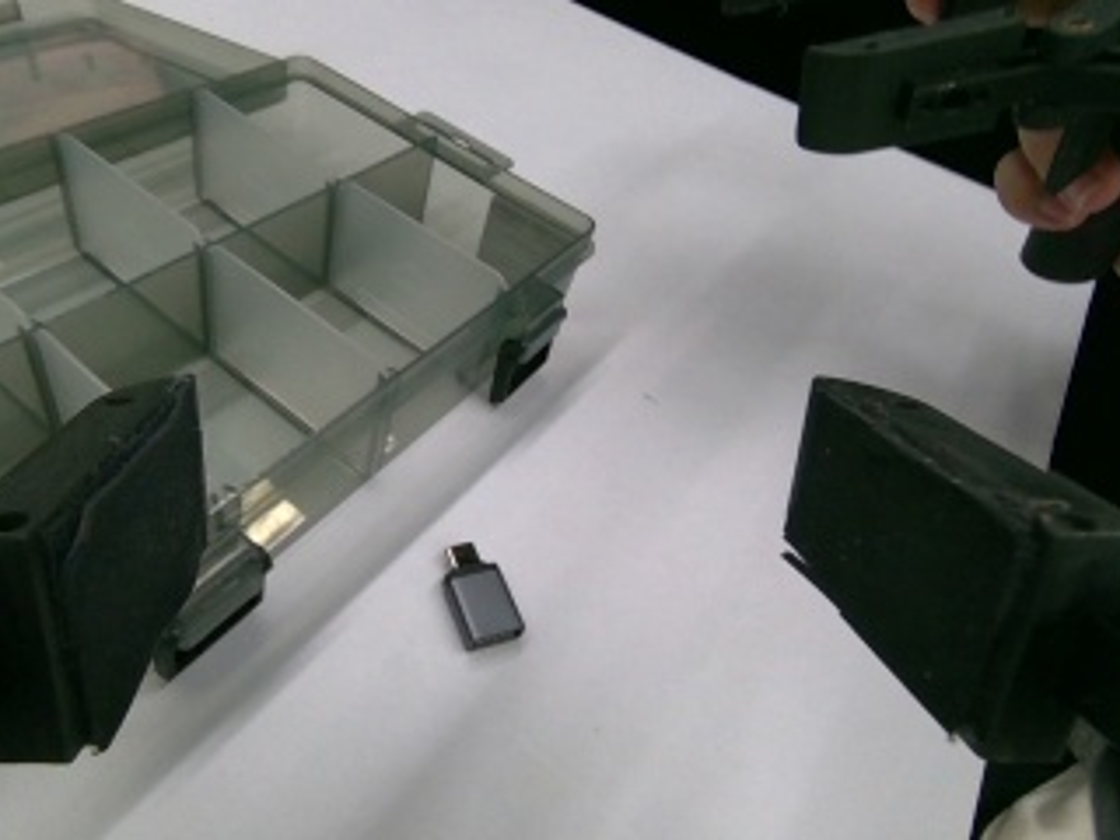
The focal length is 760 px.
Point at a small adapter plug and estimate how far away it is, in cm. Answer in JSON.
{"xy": [481, 607], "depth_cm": 18.1}
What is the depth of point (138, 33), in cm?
34.2
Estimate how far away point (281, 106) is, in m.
0.28
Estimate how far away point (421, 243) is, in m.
0.22
